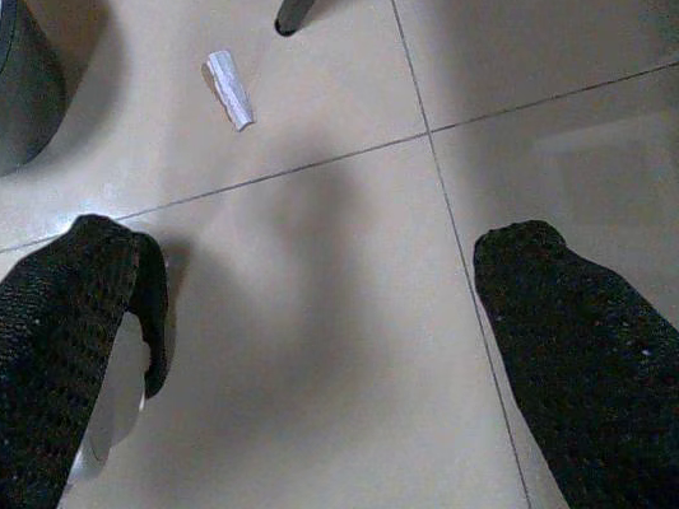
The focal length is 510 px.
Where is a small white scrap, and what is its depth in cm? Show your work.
Location: (233, 96)
Opposite edges: (215, 52), (245, 126)
Apparent size = sqrt((245 - 215)^2 + (126 - 52)^2) = 80 px
Real size ≈ 9.3 cm
Distance = focal length * real size / apparent size = 510 * 9.3 / 80 = 59.3 cm
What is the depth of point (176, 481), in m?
0.586
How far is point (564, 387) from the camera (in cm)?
7.3
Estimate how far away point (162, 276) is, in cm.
58.4
